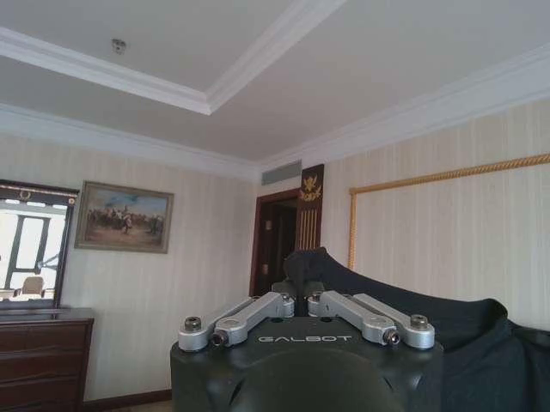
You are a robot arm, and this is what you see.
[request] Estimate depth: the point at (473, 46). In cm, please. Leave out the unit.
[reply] 162.4
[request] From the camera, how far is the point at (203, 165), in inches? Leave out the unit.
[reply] 141.6
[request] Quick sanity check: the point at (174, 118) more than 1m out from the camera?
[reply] Yep.
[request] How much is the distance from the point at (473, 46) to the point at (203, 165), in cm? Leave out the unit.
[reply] 264.3
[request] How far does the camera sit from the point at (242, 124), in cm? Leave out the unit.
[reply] 279.6
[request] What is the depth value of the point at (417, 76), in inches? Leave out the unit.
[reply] 75.4
